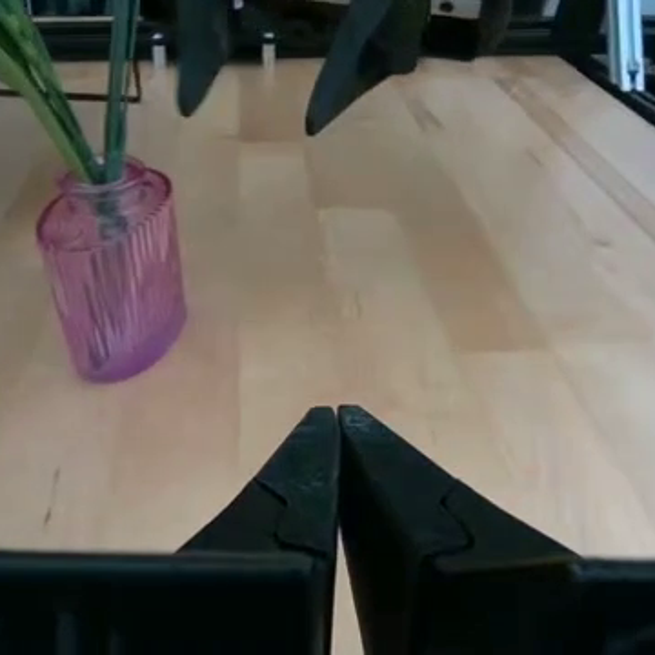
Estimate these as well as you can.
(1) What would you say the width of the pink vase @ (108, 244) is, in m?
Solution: 0.054 m
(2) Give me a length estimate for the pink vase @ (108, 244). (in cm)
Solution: 7.8 cm
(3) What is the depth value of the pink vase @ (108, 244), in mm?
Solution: 224 mm
